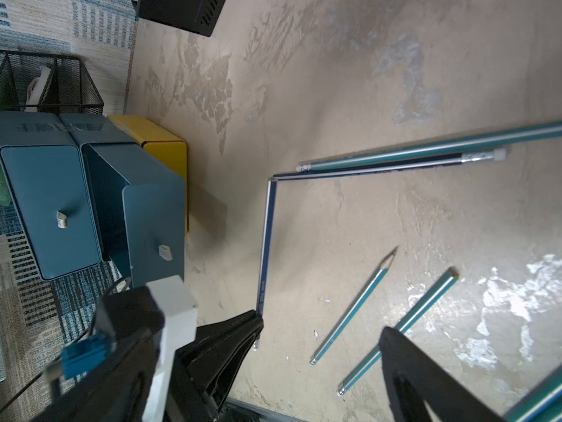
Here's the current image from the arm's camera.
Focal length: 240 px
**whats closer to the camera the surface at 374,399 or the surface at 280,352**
surface at 374,399

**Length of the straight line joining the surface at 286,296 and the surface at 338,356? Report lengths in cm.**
8.5

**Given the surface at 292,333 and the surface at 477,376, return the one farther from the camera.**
surface at 292,333

